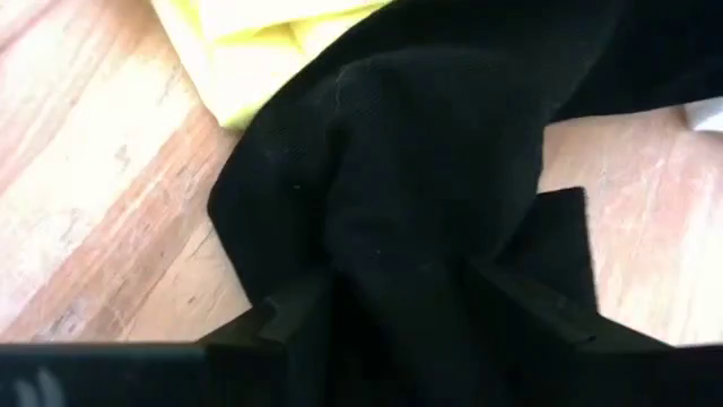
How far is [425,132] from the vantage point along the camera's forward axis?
9.6 centimetres

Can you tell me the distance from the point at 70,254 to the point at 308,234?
2.54 inches

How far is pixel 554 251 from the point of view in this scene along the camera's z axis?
4.20 inches

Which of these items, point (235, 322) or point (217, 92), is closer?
point (235, 322)

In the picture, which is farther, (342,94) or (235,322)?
(342,94)

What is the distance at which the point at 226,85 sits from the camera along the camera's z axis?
104mm

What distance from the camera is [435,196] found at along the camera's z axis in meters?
0.098

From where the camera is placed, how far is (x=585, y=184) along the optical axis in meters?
0.142

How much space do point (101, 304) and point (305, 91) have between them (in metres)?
0.080

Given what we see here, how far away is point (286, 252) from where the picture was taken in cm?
10.1

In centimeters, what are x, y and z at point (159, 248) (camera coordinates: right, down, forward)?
(-5.7, 1.2, 10.3)

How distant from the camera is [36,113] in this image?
10.2 cm

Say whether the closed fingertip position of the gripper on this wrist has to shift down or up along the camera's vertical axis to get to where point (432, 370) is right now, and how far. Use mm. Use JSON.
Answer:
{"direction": "down", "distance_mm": 23}

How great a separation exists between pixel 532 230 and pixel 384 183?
0.163 feet

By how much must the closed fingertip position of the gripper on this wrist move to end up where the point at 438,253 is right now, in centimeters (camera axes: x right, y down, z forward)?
(1.0, -0.5, -1.0)

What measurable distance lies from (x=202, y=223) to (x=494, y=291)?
0.082 meters

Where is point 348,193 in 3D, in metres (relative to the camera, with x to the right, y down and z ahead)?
(-0.003, -0.003, 0.095)

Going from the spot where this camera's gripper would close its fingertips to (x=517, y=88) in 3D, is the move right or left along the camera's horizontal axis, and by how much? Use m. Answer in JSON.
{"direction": "right", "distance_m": 0.032}

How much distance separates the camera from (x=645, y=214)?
146 millimetres

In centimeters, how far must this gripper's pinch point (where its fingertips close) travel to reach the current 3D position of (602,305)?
8.4

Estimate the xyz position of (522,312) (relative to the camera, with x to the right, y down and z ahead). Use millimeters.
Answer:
(31, 21, 71)

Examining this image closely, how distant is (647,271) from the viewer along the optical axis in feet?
0.463

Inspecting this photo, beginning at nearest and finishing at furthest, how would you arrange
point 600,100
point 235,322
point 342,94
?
point 235,322 < point 342,94 < point 600,100

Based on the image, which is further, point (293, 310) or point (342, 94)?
point (342, 94)

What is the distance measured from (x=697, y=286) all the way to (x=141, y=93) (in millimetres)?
215

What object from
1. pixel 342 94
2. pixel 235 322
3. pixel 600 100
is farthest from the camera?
pixel 600 100

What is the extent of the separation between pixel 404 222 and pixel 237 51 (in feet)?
0.220
